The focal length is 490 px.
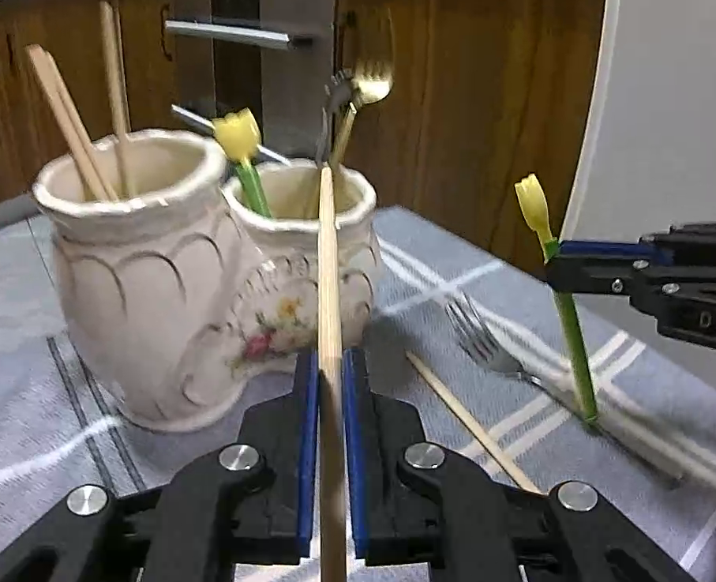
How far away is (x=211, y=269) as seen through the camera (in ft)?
0.62

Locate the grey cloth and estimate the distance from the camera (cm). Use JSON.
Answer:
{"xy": [4, 366], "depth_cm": 24.2}

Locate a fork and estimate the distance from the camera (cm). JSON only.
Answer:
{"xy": [499, 353], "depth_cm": 29.7}

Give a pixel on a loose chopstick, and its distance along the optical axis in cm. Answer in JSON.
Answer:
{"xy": [467, 422], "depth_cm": 25.1}

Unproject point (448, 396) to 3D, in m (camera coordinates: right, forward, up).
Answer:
(0.051, 0.266, -0.060)

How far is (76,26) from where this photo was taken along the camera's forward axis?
115.2 cm

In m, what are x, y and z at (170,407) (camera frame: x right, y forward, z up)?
(-0.088, 0.216, -0.057)

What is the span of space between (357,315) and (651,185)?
25.6 cm

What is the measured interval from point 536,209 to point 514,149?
347mm

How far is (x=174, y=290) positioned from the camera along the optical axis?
0.589 feet

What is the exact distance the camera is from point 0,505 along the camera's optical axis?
0.574 feet

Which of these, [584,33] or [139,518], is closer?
[139,518]

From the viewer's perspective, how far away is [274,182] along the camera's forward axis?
0.27 metres

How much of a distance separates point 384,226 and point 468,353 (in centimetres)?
15.7

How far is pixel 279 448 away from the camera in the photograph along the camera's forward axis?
0.285 ft

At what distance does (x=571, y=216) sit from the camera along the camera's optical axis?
389 millimetres

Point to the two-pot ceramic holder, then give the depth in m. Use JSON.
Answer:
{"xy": [190, 281], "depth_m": 0.183}

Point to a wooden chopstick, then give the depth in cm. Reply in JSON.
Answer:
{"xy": [329, 281], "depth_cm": 14.7}

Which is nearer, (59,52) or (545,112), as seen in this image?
(545,112)

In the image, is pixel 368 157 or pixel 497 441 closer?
pixel 497 441

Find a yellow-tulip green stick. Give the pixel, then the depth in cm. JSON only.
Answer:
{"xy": [247, 158], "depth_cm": 25.3}

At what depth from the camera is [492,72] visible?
1.617 feet

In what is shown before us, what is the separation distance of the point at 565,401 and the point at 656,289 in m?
0.12
